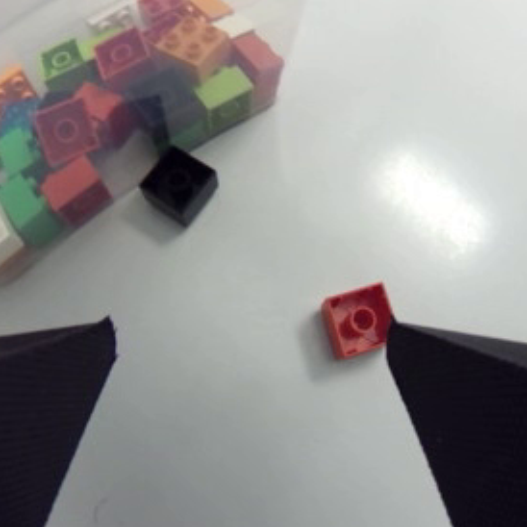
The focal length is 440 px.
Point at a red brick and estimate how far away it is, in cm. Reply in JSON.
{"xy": [358, 322], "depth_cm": 21.8}
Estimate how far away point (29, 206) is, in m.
0.20
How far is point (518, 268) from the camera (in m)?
0.24
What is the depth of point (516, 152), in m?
0.27
